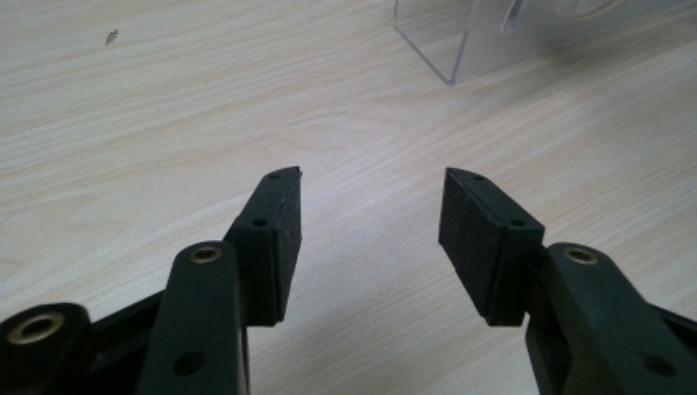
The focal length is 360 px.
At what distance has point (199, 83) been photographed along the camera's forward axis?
203 mm

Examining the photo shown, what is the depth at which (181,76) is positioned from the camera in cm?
20.7

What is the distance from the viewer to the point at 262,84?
0.667 feet

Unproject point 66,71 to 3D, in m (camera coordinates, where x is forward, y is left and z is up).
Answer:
(0.208, 0.165, 0.074)

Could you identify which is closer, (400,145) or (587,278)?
(587,278)

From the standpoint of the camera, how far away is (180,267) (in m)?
0.069

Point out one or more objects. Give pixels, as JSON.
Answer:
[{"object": "clear stand", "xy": [461, 41]}]

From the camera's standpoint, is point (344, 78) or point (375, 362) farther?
point (344, 78)

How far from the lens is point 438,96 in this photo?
200mm

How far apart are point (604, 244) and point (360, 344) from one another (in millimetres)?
113

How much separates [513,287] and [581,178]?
122 mm

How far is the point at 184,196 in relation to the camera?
0.163 m

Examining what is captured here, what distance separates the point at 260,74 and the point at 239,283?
16.7cm

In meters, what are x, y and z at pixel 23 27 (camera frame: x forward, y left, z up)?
(0.229, 0.209, 0.110)

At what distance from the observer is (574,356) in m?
0.057

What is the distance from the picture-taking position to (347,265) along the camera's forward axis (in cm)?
14.5

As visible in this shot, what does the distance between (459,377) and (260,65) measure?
0.626ft

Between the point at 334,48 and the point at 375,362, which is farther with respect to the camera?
the point at 334,48
